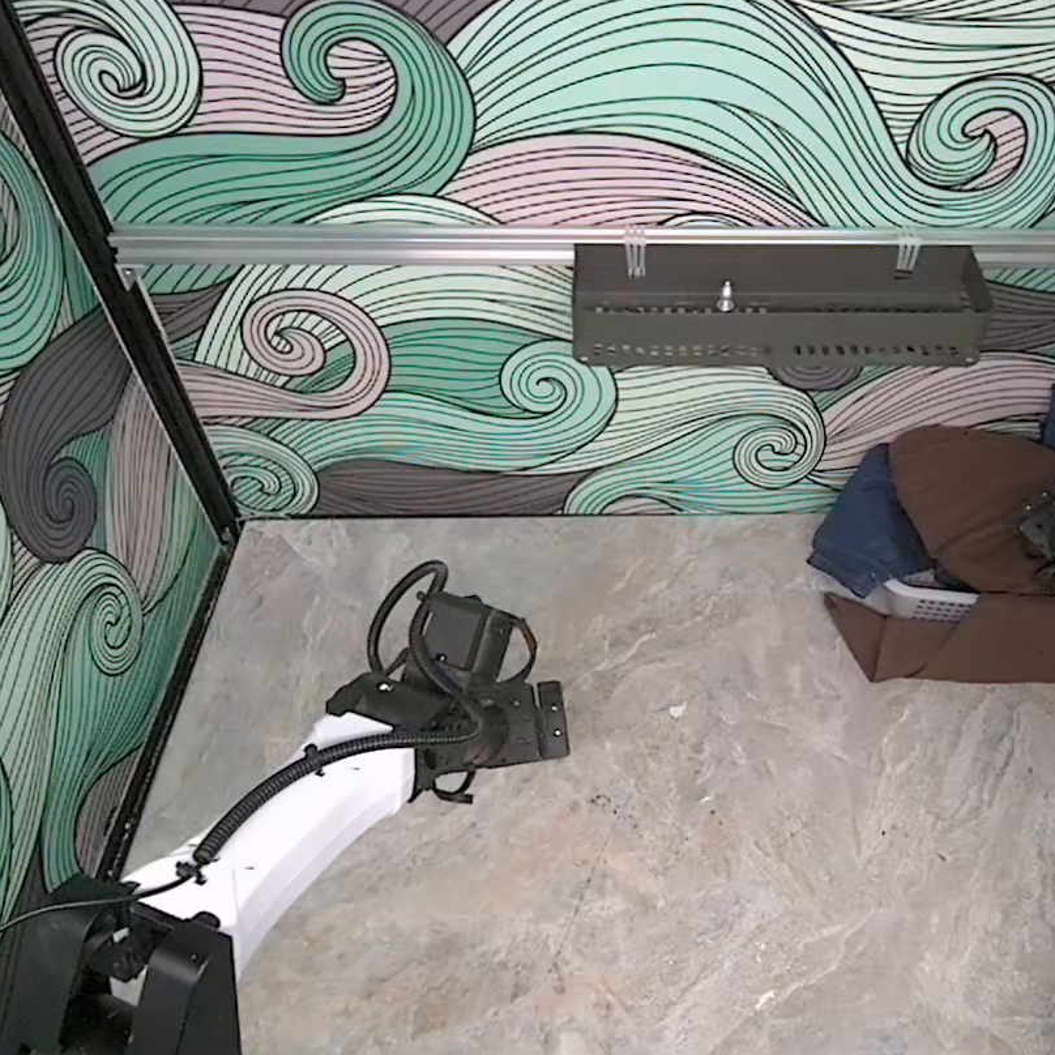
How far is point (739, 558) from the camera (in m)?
1.214
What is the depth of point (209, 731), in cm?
103.4
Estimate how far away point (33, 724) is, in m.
0.893
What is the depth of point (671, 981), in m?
0.865
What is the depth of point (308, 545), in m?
1.223
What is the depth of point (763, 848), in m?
0.952
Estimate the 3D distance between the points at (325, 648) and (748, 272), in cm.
63.6
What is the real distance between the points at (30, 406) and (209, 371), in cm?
25.3
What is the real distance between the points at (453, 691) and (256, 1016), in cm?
40.9
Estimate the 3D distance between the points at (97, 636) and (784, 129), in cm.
86.4
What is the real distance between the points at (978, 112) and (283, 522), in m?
0.940
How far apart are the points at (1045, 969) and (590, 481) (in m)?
0.764
